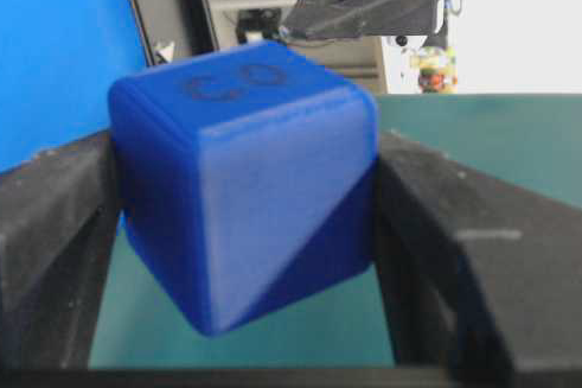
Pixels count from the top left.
Query: Width across the blue block at (244,144), please. Answer in mm. Roughly is fine. Return JSON.
Result: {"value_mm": 51}
